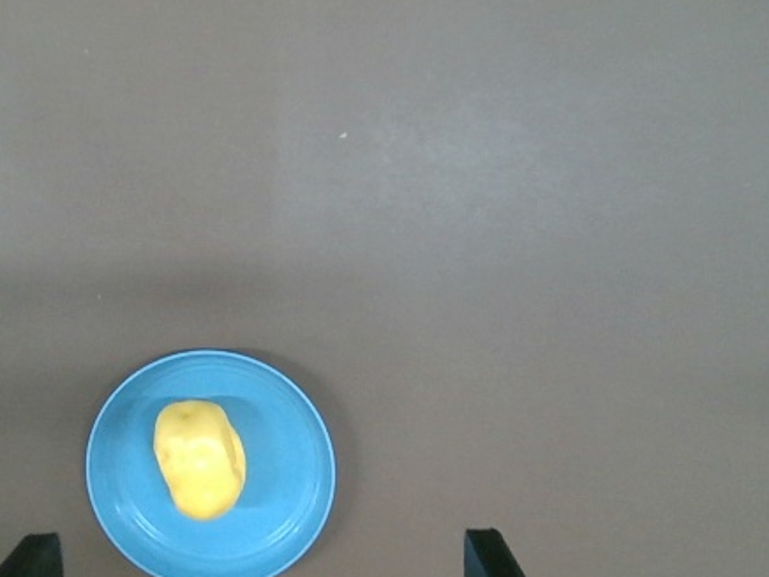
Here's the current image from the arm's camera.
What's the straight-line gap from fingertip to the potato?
My estimate: 35.0 centimetres.

